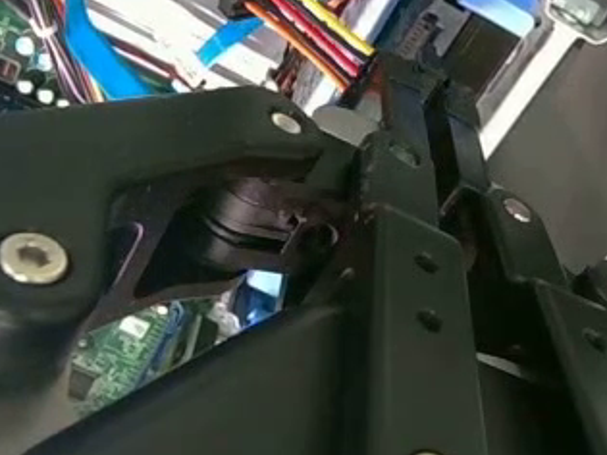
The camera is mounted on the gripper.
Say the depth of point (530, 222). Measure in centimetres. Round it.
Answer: 13cm
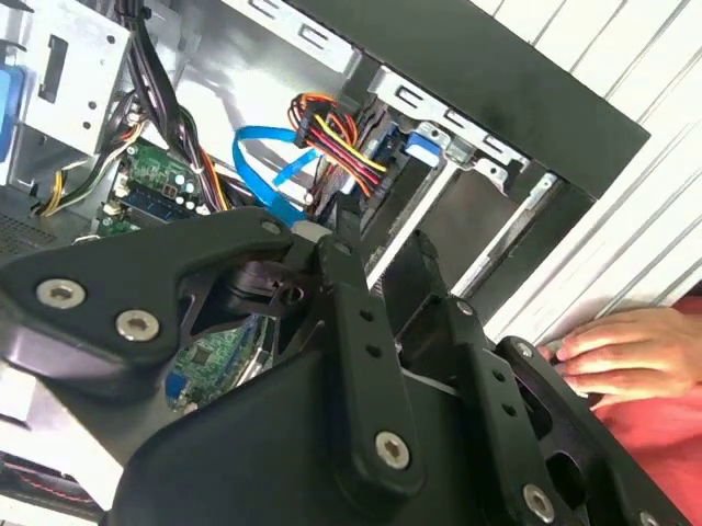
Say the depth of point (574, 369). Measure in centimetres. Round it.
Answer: 44cm
